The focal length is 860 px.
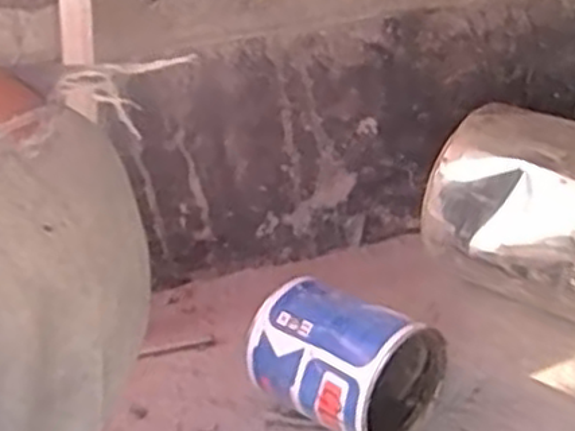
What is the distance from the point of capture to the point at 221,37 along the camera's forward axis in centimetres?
73.6

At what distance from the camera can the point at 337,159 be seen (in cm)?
81.8

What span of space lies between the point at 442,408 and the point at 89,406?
47.1 centimetres

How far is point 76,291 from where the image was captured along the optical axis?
0.774 ft

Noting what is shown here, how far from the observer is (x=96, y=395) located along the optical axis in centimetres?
25.6

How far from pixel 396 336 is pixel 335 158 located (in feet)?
0.792

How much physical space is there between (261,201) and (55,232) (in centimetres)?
60.1

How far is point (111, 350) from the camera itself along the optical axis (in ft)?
0.836

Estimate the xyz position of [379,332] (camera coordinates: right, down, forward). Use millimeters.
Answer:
(68, 85, 629)

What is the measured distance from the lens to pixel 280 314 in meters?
0.666

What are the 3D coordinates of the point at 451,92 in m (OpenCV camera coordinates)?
(0.156, -0.116, 0.803)

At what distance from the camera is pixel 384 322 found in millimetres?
637

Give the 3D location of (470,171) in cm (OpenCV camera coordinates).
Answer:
(15.6, -3.7, 71.8)

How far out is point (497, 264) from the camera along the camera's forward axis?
702 mm

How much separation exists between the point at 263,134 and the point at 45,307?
57.0 centimetres

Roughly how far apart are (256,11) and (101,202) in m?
0.517

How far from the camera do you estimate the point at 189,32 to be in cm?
72.3
